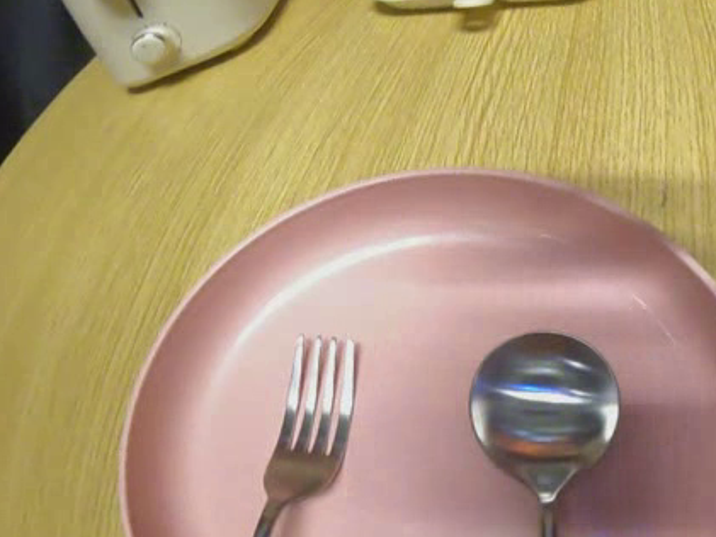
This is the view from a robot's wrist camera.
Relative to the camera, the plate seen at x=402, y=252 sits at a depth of 21.7 centimetres.
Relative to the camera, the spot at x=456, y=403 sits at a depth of 17.8 centimetres.
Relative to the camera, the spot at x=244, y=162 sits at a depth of 30.0 centimetres.
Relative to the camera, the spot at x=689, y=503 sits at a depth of 12.9 centimetres.
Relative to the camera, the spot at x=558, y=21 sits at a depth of 30.3 centimetres.
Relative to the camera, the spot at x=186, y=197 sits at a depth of 29.8 centimetres.
